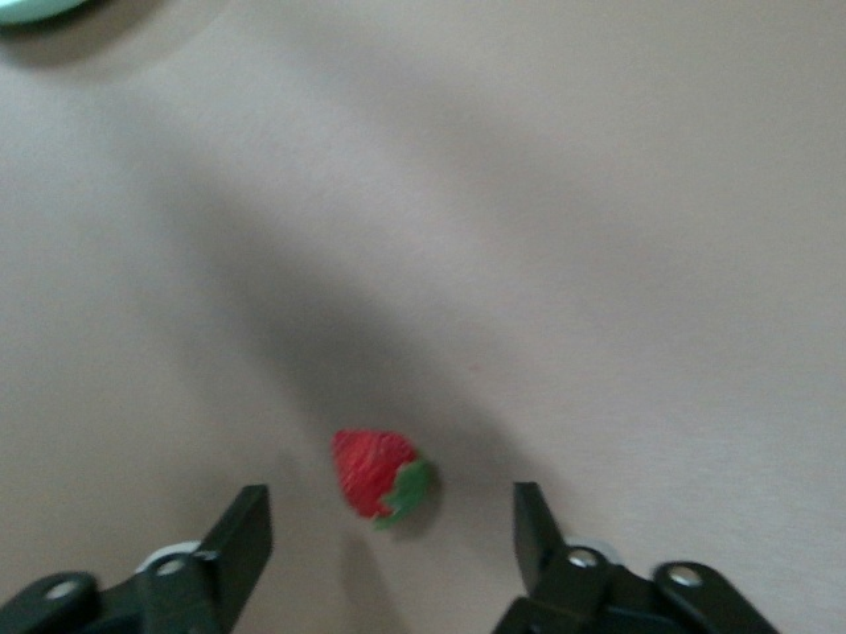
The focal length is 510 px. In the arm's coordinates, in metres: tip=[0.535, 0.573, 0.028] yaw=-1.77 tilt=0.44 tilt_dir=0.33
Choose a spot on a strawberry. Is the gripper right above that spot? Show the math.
Strawberry: pixel (380, 477)
Going straight down, the gripper lands at: (397, 503)
Offset right in the image ~ -0.005 m
Offset up in the image ~ 0.008 m
Image right, in the arm's axes = (cos(yaw), sin(yaw)) = (cos(-1.77), sin(-1.77)) = (-0.198, -0.980)
Image up, in the arm's axes = (-sin(yaw), cos(yaw)) = (0.980, -0.198)
Move = offset right * image right + offset up * image up = -0.005 * (-0.198, -0.980) + 0.008 * (0.980, -0.198) = (0.009, 0.003) m
Target = tip + move = (0.535, 0.573) + (0.009, 0.003) = (0.544, 0.576) m
Length of the move = sqrt(0.009**2 + 0.003**2) = 0.009 m
Lined up (within 0.02 m)? 0.009 < 0.02, so yes
